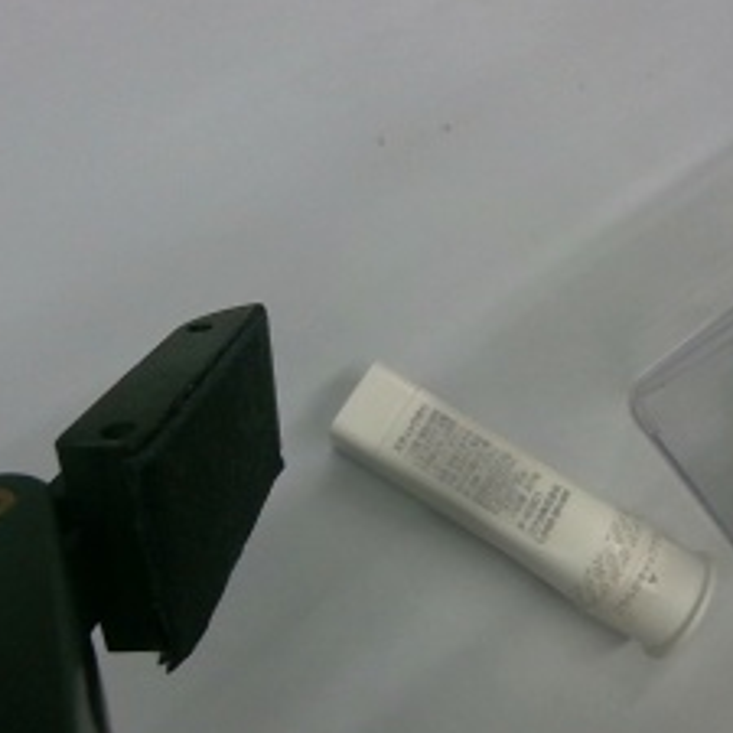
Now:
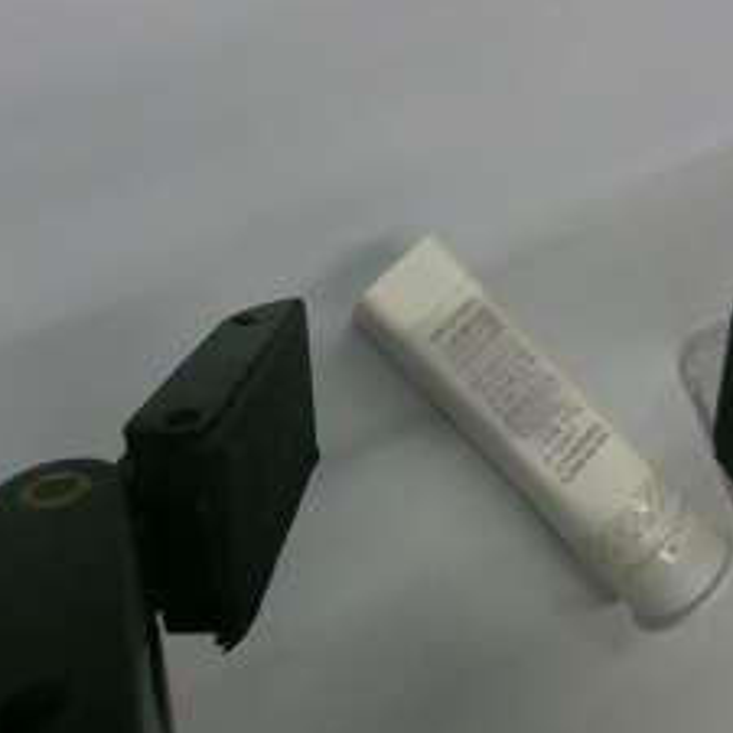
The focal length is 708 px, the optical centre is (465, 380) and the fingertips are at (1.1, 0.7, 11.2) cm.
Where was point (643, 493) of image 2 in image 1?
[613, 535]
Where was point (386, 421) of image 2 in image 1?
[380, 526]
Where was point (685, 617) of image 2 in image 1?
[681, 637]
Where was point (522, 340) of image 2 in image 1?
[474, 429]
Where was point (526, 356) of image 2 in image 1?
[481, 442]
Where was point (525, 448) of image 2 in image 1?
[498, 520]
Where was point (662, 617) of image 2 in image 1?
[663, 642]
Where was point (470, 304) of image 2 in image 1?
[423, 410]
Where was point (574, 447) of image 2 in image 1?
[542, 510]
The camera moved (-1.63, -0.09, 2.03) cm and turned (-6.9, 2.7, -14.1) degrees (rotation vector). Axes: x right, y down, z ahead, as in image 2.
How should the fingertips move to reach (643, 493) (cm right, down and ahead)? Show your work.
Same point in image 1: (613, 535)
Lens distortion: small
Corrected for the turn = (613, 535) rotated by (6.9, -2.7, 14.1) degrees = (545, 474)
Shift in x = 545 − 643 = -98 px
Pixels from centre = 545 − 465 = 80 px
Depth = (focal length × move right − pixels from centre × move ahead) ÷ shift = (708 × (-1.63) − 80 × 2.03) ÷ (-98) = (-1154.04 − 162.4) ÷ (-98) = -1316.44 ÷ (-98) = 13.4 cm
Right of the camera = (x − centre x) × depth ÷ focal length = (643 − 465) × 13.4 ÷ 708 = 3.4 cm
Down from the camera = (y − centre y) × depth ÷ focal length = (493 − 380) × 13.4 ÷ 708 = 2.1 cm
Offset = (right, down, depth) − fingertips = (3.4, 2.1, 13.4) − (1.1, 0.7, 11.2) = (2.3, 1.4, 2.2) cm
Would the fingertips close on that exact spot? no
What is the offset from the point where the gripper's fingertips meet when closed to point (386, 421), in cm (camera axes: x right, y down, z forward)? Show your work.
Same point in image 1: (380, 526)
Lens distortion: small
Corrected for the turn = (380, 526) rotated by (6.9, -2.7, 14.1) degrees = (325, 412)
Shift in x = 325 − 386 = -61 px
Pixels from centre = 325 − 465 = -140 px
Depth = (focal length × move right − pixels from centre × move ahead) ÷ shift = (708 × (-1.63) − (-140) × 2.03) ÷ (-61) = (-1154.04 − (-284.2)) ÷ (-61) = -869.84 ÷ (-61) = 14.3 cm
Right of the camera = (x − centre x) × depth ÷ focal length = (386 − 465) × 14.3 ÷ 708 = -1.6 cm
Down from the camera = (y − centre y) × depth ÷ focal length = (421 − 380) × 14.3 ÷ 708 = 0.8 cm
Offset = (right, down, depth) − fingertips = (-1.6, 0.8, 14.3) − (1.1, 0.7, 11.2) = (-2.7, 0.1, 3.1) cm
Would the fingertips close on that exact spot? no
